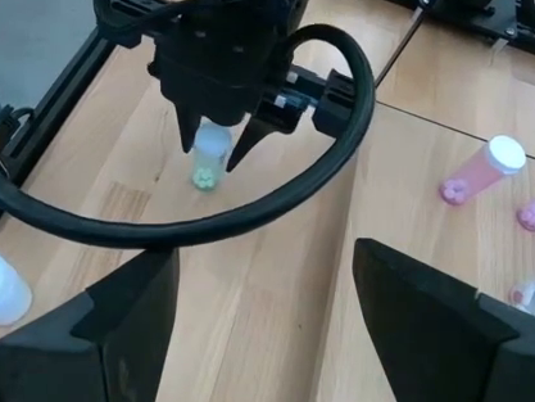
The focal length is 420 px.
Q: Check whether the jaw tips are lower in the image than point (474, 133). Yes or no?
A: Yes
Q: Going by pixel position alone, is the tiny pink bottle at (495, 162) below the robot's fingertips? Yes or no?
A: No
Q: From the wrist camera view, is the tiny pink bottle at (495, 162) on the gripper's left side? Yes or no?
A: No
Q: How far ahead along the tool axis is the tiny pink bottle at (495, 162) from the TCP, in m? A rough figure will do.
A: 0.18 meters
